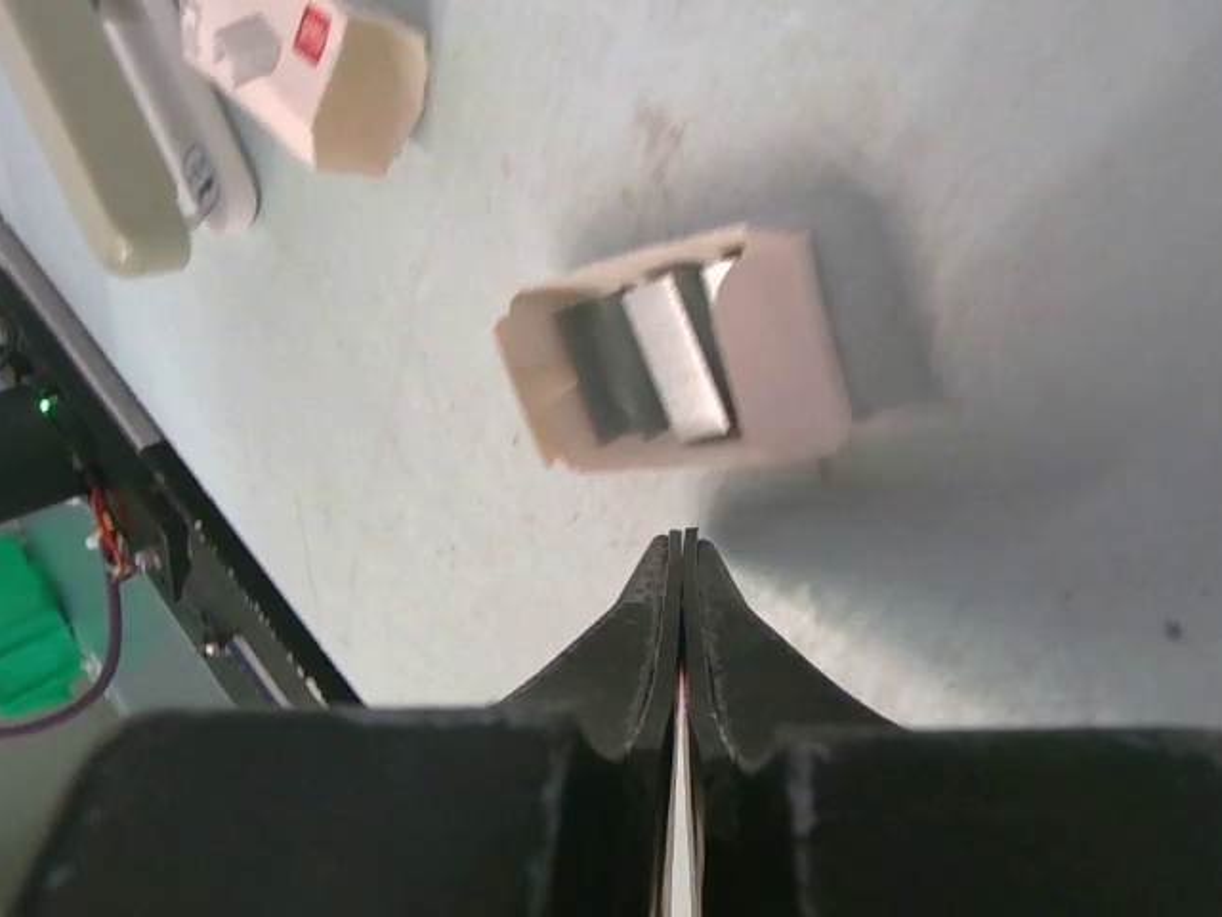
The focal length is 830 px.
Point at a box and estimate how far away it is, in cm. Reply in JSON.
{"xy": [781, 363], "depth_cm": 11.7}
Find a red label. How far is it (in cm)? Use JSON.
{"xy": [310, 42], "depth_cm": 14.5}
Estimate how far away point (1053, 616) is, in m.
0.11
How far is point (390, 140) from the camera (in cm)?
16.0
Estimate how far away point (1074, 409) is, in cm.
10.2
